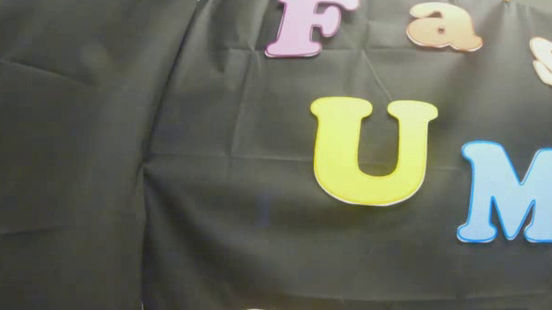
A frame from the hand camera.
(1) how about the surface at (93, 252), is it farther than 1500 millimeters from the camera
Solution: No.
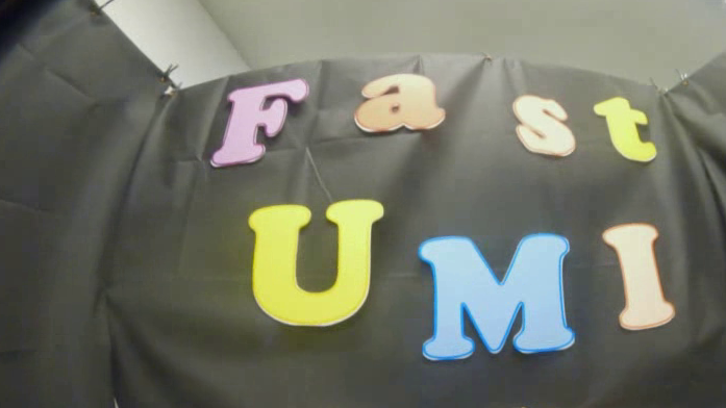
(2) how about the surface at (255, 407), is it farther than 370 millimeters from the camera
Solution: Yes.
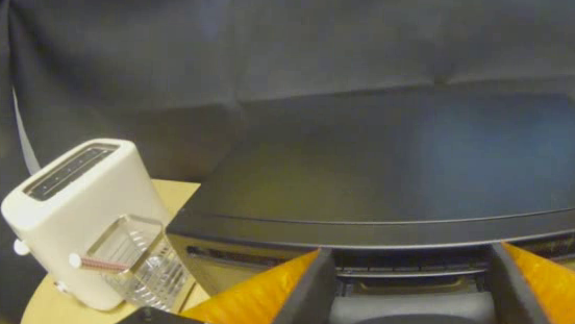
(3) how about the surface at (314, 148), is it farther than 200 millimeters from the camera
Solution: Yes.
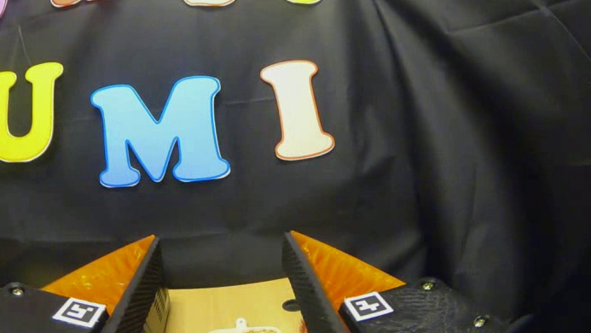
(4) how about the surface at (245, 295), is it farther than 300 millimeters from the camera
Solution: Yes.
